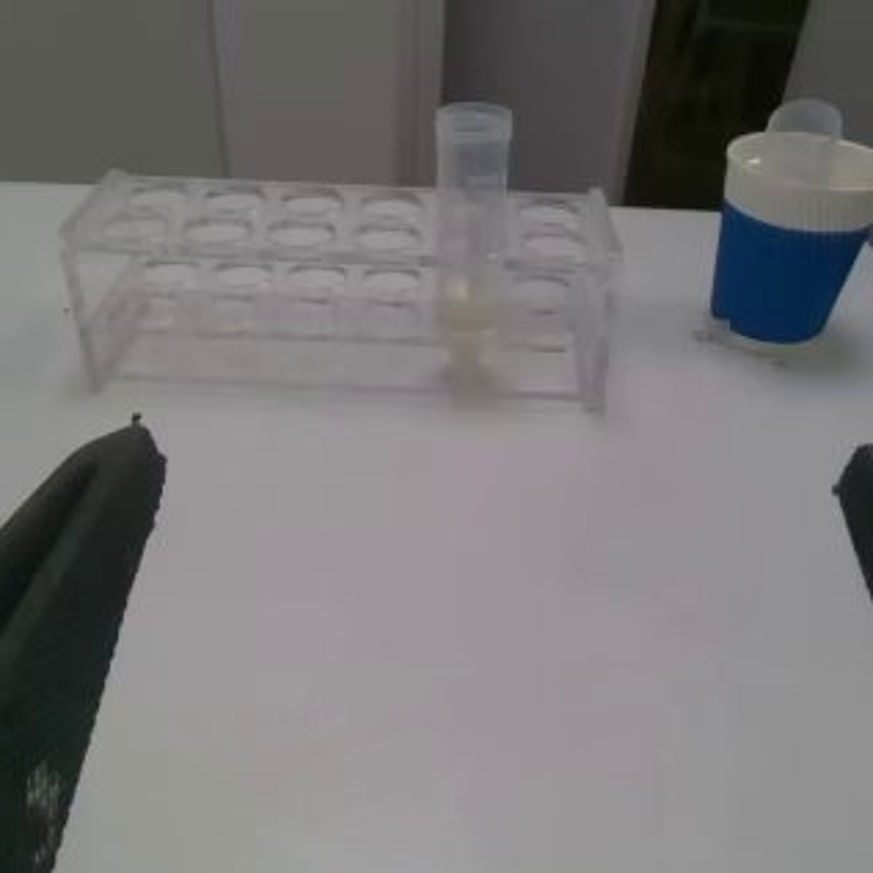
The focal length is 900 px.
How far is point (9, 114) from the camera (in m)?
1.35
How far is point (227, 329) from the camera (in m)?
0.41
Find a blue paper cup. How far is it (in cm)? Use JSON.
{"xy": [808, 188], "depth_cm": 39.7}
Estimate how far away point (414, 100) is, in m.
1.05
